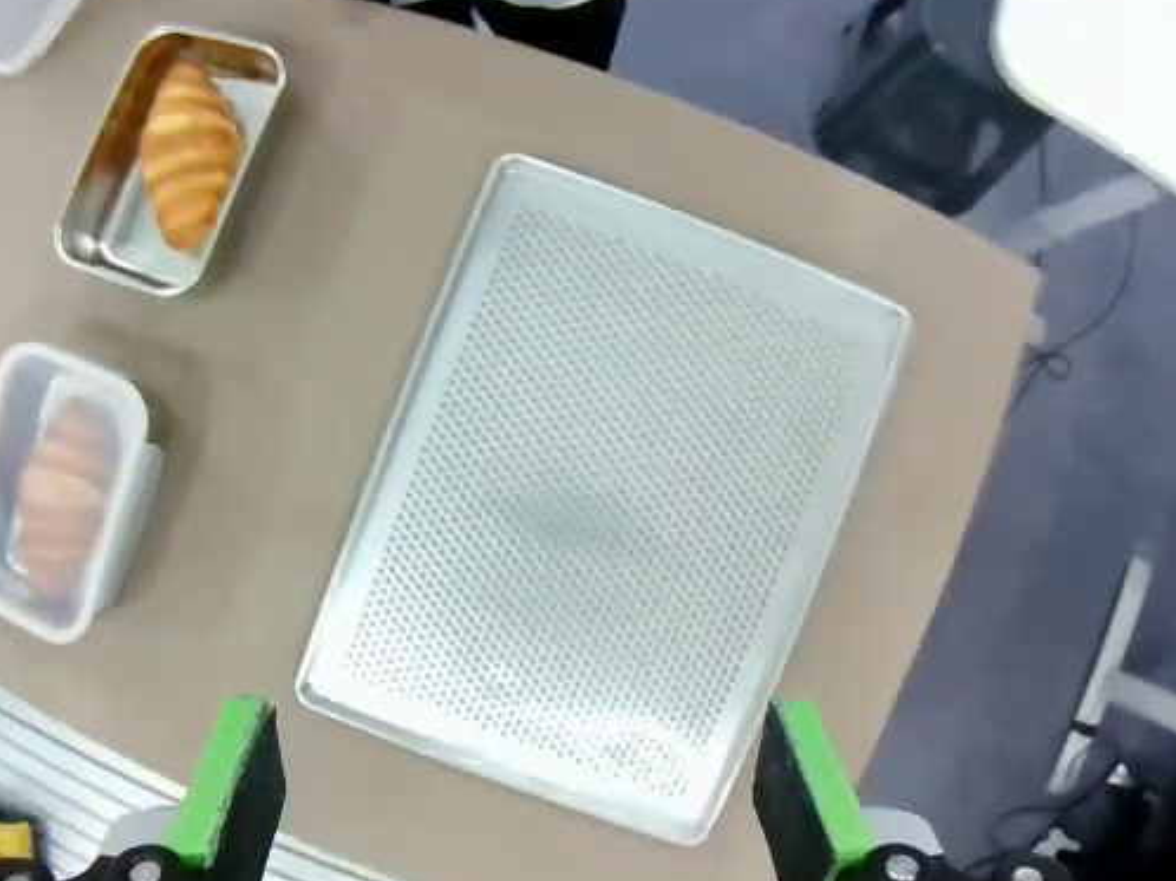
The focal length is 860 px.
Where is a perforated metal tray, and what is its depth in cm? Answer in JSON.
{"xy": [638, 414], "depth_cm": 56.6}
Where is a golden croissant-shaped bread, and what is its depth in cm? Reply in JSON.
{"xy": [192, 135], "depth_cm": 52.6}
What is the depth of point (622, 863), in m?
0.576
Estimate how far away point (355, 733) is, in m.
0.581
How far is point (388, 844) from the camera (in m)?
0.583
